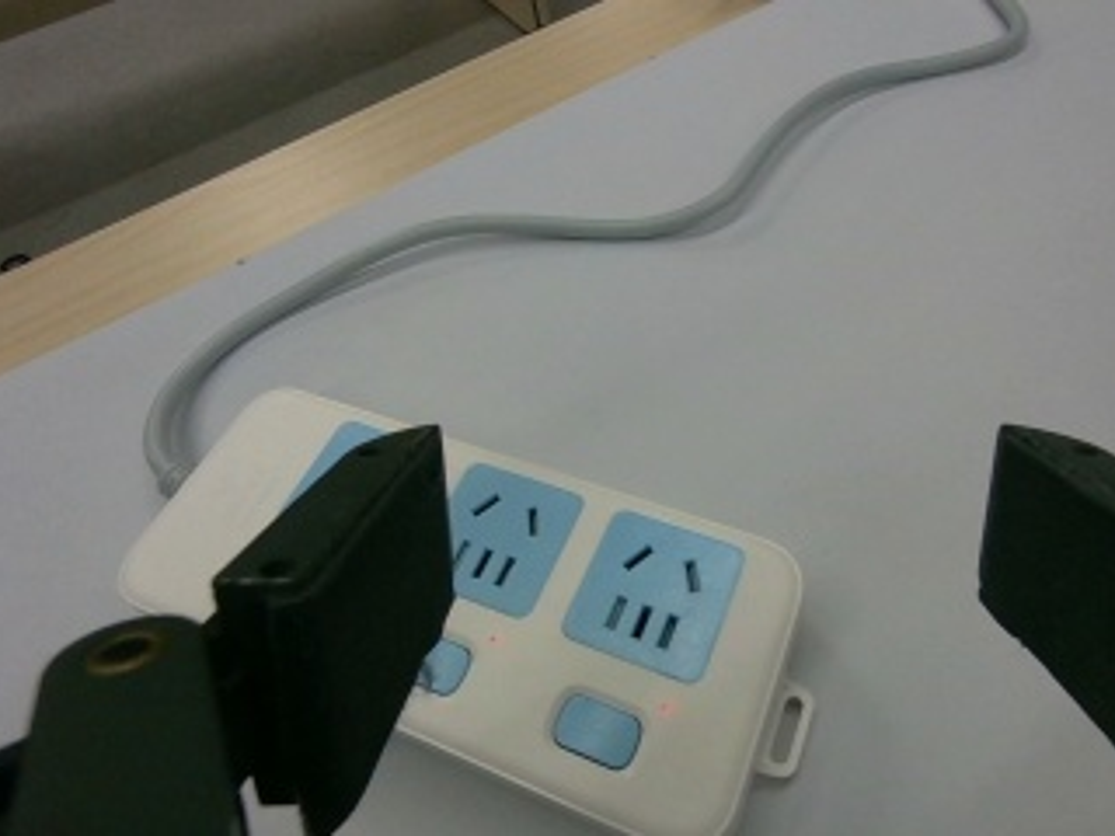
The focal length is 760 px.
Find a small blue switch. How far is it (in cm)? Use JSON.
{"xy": [601, 733], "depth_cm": 16.0}
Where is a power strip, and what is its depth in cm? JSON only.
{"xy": [604, 687], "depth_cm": 16.5}
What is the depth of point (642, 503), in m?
0.190
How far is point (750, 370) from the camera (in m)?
0.246
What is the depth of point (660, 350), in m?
0.254
